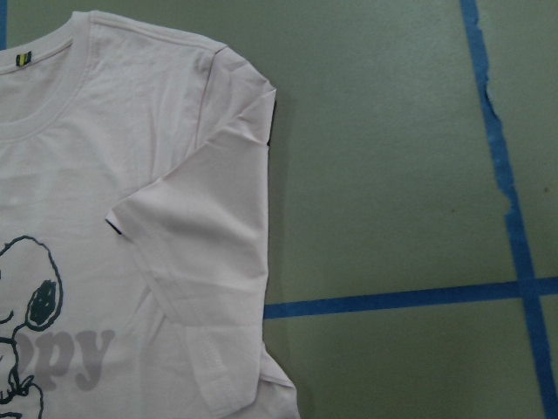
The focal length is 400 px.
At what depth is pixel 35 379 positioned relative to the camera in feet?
1.04

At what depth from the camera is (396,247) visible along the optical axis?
26.5 cm

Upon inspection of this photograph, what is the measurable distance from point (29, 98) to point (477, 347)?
40.9cm

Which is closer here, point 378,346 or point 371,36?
point 378,346

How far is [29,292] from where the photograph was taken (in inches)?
13.03

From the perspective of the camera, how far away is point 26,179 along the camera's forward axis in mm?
349

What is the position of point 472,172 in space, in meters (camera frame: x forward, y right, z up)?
(0.260, 0.124, 0.023)

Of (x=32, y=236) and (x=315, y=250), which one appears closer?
(x=315, y=250)

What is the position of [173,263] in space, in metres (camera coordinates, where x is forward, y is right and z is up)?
(0.302, -0.080, -0.041)

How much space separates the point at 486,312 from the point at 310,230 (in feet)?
0.40

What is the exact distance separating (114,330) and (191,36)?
24.0cm

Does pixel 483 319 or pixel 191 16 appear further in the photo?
pixel 191 16

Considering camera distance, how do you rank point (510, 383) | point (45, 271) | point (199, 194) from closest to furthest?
point (510, 383), point (199, 194), point (45, 271)

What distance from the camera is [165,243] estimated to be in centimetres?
30.6

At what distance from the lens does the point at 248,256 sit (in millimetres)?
288

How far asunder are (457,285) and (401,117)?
11.6 centimetres

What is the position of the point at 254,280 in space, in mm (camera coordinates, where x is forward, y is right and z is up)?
(284, -18, -51)

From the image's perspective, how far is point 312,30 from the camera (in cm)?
30.3

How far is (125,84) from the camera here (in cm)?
33.7

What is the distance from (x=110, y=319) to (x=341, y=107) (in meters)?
0.23

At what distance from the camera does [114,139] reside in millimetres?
332

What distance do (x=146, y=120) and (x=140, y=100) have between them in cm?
1.9

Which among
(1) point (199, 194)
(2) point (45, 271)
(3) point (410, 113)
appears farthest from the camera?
(2) point (45, 271)
